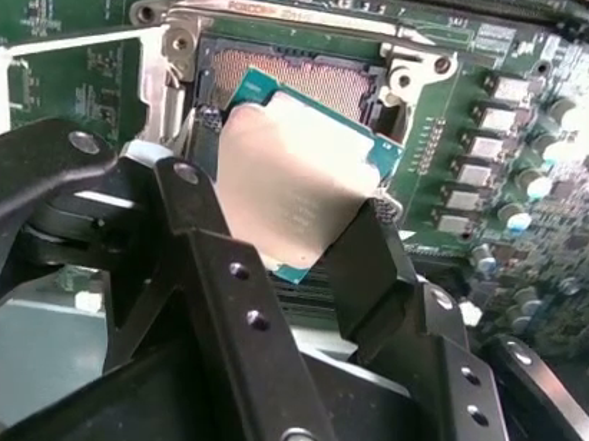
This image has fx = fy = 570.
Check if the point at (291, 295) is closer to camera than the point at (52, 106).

no

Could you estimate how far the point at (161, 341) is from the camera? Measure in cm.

9.1

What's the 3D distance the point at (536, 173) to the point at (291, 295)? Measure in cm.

10.1

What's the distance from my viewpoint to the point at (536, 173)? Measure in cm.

20.3

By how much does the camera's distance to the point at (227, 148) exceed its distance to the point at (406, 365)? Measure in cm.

3.4

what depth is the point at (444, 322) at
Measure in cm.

11.5

